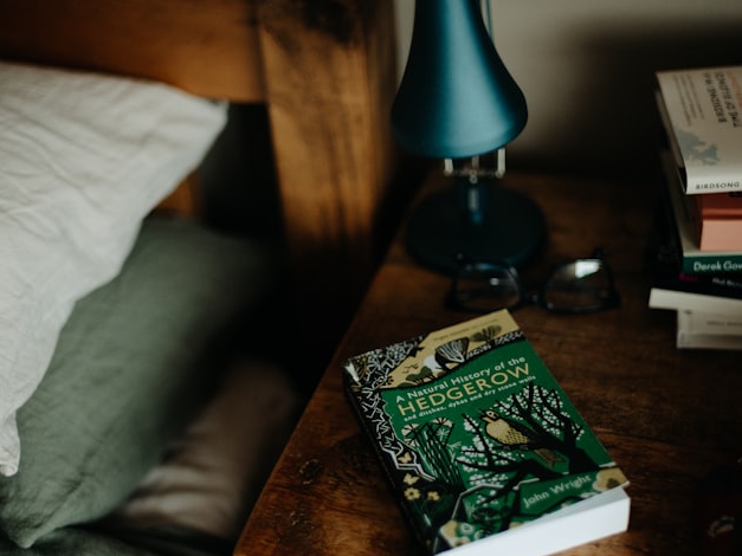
Input: Tell me how wide the green book at <484, 450> is. Roughly is fine.
Output: 13 centimeters, roughly.
Input: What distance separates the eyeglasses at <552, 296> from the lamp foot at <477, 234>? Roughly is fine.
Output: Best guess: 8 centimeters.
Input: Looking at this photo, what's the depth of the eyeglasses? Roughly is fine.
Output: Somewhere near 92 centimeters.
Input: Guess how far the green book at <484, 450> is from the lens. Roughly is fine.
Output: I'd estimate 76 centimeters.
